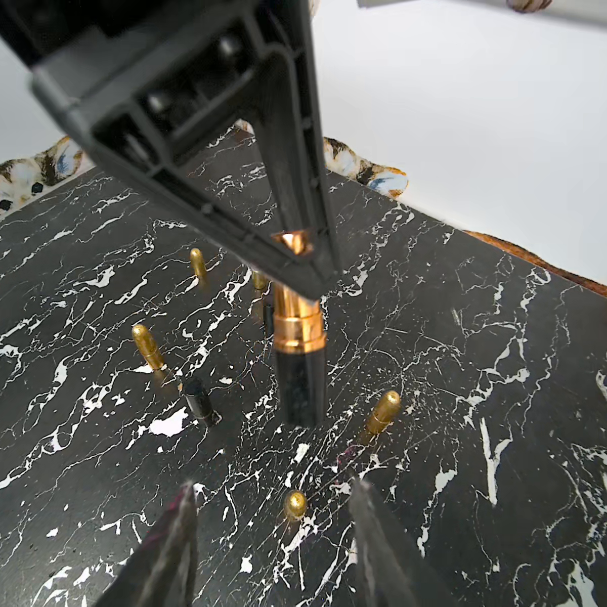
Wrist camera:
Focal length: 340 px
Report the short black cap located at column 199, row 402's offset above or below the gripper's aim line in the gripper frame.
Shift 0.128 meters down.

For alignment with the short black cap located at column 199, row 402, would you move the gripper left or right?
Confirmed: left.

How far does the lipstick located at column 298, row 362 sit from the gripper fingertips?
Close to 0.040 meters.

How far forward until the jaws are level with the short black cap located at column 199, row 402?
0.183 meters from the fingertips.

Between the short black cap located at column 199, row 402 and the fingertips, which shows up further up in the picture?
In the picture, the short black cap located at column 199, row 402 appears further up.

